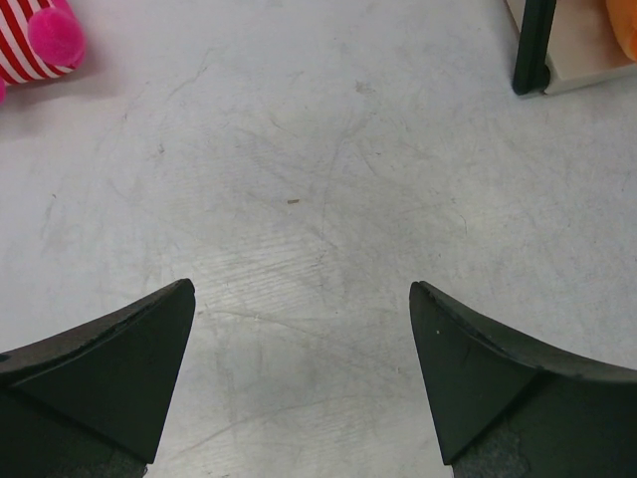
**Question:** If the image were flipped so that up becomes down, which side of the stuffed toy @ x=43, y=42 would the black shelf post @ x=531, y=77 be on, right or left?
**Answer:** right

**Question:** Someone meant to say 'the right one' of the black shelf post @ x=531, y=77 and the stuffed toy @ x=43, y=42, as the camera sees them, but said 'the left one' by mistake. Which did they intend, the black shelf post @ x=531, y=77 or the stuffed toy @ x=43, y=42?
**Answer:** the black shelf post

